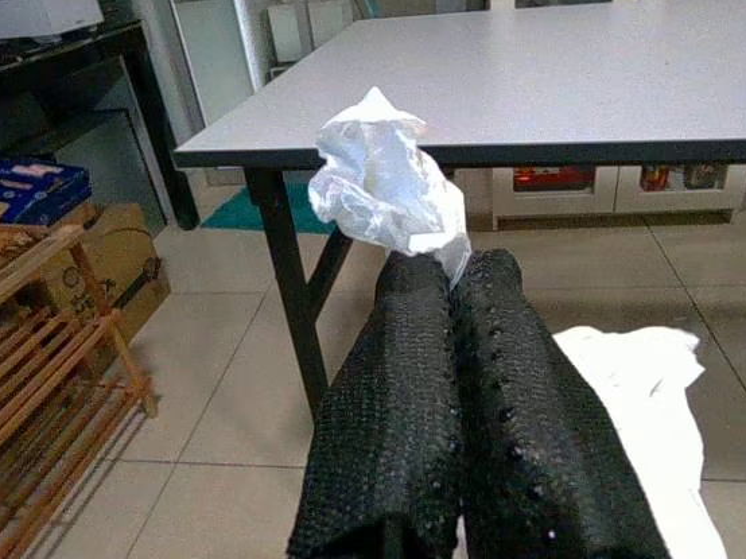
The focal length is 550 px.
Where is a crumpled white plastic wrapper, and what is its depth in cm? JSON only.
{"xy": [385, 186], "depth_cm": 9.5}
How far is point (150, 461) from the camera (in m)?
1.035
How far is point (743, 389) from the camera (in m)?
1.038
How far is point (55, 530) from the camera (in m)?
0.934
